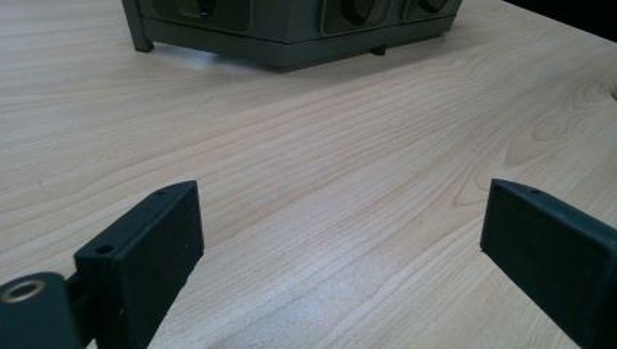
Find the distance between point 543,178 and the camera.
221 millimeters.
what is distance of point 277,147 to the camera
205 millimeters.
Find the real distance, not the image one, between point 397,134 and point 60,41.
291 millimeters.
